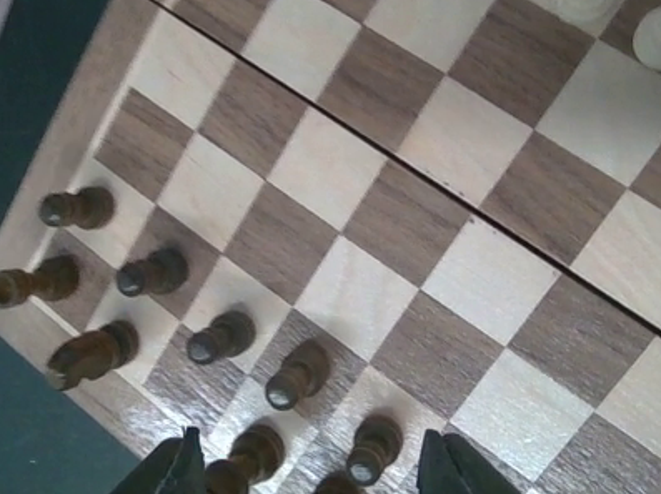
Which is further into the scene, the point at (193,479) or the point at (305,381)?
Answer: point at (305,381)
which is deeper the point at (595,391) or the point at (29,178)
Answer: point at (29,178)
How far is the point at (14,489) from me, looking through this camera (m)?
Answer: 0.285
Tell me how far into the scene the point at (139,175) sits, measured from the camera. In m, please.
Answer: 0.228
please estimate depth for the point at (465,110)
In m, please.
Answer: 0.196
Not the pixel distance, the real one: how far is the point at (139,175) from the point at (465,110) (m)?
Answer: 0.113
